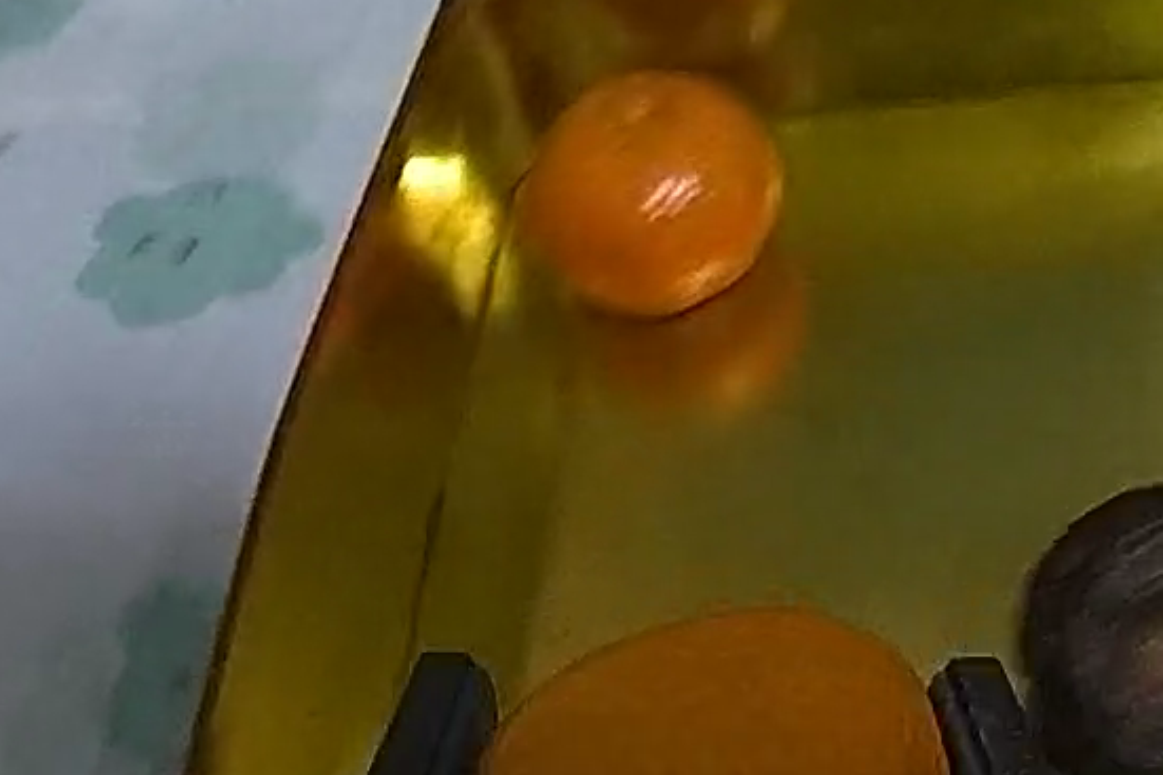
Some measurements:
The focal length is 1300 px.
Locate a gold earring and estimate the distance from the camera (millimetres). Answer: I don't see the gold earring anywhere in the frame.
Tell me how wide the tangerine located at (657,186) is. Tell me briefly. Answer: Roughly 44 mm.
